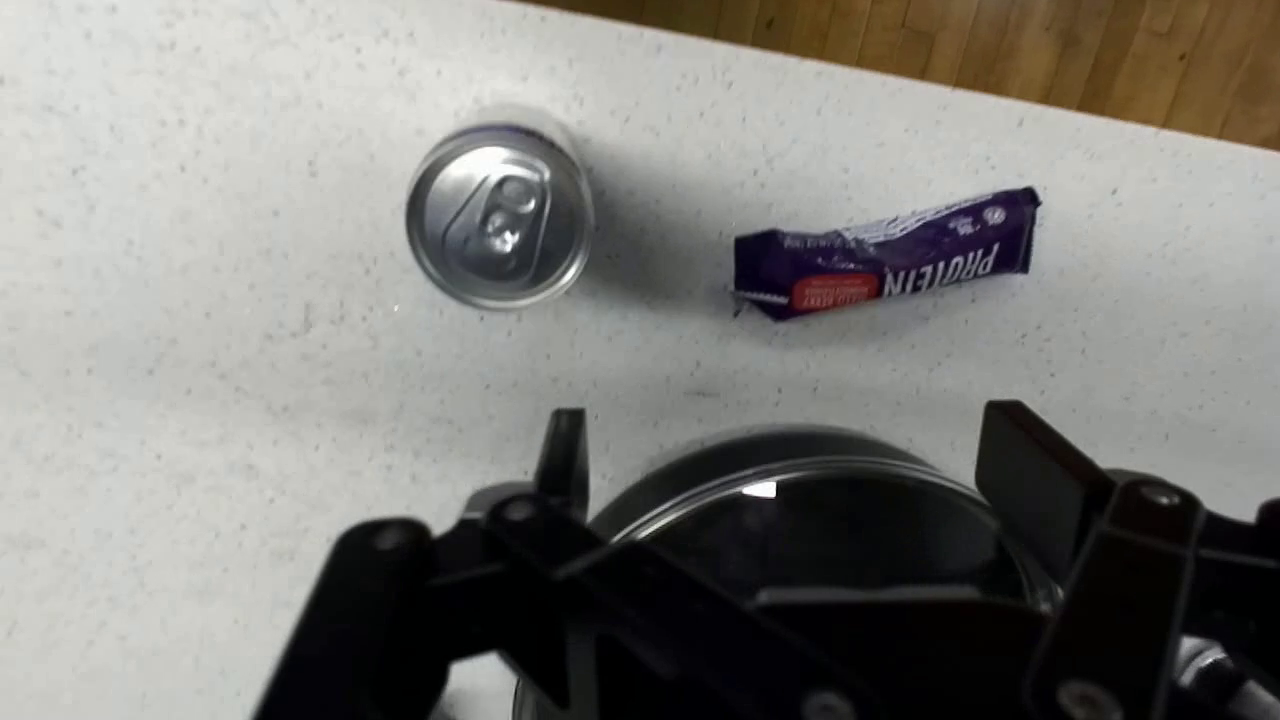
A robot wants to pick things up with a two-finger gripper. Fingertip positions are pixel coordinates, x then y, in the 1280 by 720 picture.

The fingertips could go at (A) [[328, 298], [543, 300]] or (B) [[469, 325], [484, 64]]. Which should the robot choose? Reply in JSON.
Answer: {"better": "B", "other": "finger_hits_object"}

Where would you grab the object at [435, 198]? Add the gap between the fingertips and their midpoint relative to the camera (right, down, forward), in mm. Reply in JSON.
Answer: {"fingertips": [[381, 182], [619, 228]], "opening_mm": 78, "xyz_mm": [-47, -48, 240]}

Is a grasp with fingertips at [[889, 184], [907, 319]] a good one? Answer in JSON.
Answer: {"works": true}

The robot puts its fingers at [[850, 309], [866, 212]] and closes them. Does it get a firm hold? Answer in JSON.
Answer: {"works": true}

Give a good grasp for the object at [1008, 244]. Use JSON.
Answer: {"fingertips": [[873, 207], [876, 305]]}

